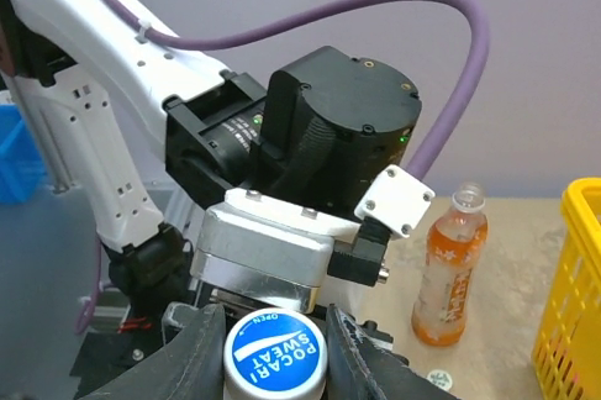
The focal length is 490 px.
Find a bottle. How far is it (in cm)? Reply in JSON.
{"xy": [457, 236], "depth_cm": 48.2}
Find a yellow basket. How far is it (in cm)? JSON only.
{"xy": [599, 357], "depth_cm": 39.6}
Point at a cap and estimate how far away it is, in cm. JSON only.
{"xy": [275, 348], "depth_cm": 13.2}
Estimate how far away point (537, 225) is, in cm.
73.9
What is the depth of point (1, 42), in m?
0.379
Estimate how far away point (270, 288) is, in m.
0.153
